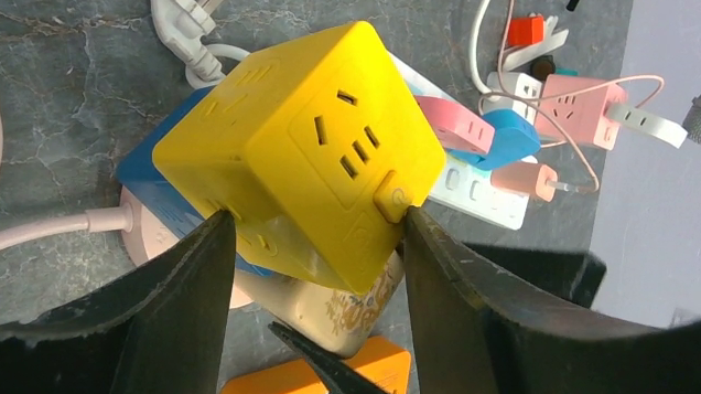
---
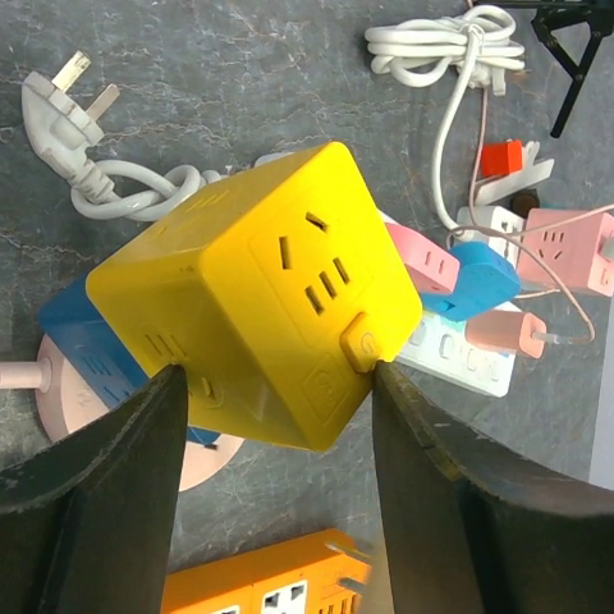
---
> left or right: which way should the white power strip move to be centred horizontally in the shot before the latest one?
left
